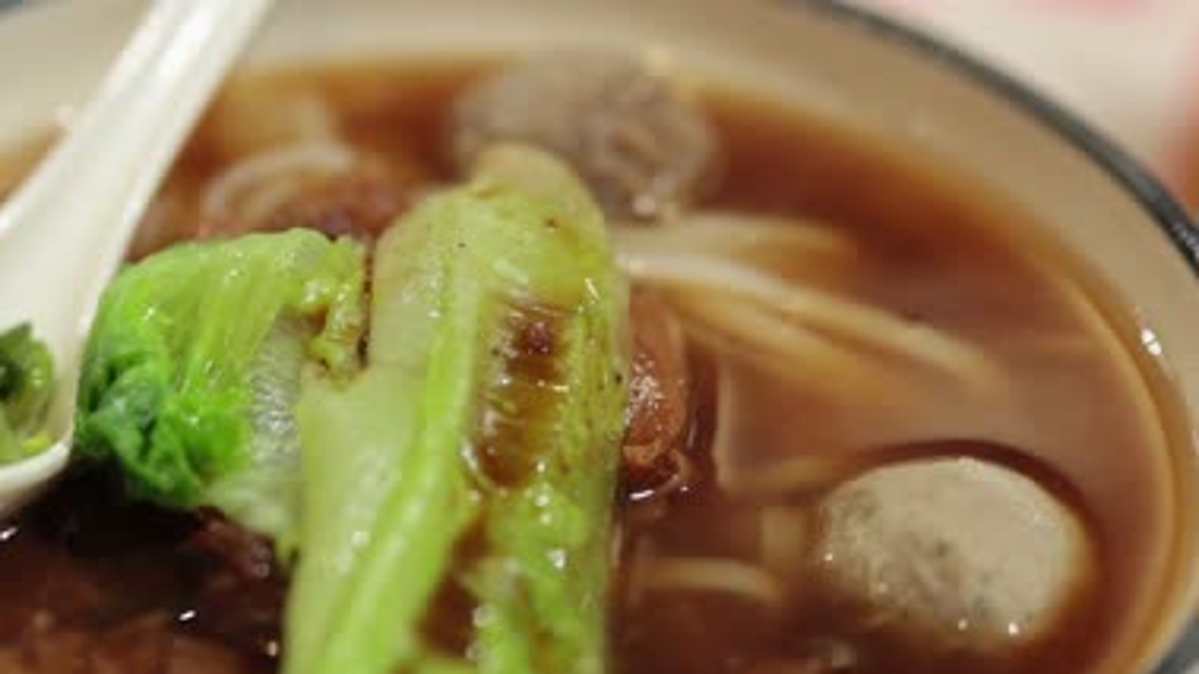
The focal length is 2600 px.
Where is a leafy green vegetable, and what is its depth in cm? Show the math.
Pixel: (219, 368)
Opposite edges: (134, 492), (314, 232)
Size in pixels = sqrt((314 - 134)^2 + (492 - 232)^2) = 316 px
True size: about 3.9 cm
Distance from the camera = focal length * true size / size in pixels = 2600 * 3.9 / 316 = 32.1 cm
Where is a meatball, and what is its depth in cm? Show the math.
Pixel: (953, 552)
Opposite edges: (824, 533), (1086, 574)
Size in pixels = sqrt((1086 - 824)^2 + (574 - 533)^2) = 265 px
True size: about 3.3 cm
Distance from the camera = focal length * true size / size in pixels = 2600 * 3.3 / 265 = 32.4 cm
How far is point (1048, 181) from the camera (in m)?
0.385
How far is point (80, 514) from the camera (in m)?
0.329
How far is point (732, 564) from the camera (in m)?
0.332
